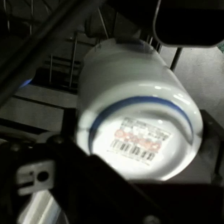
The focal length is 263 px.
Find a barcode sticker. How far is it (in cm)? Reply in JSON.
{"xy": [139, 141], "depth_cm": 14.3}
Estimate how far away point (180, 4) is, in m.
0.17
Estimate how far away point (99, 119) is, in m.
0.14
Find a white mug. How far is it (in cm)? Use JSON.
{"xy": [134, 87], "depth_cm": 13.4}
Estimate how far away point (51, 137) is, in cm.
12.2
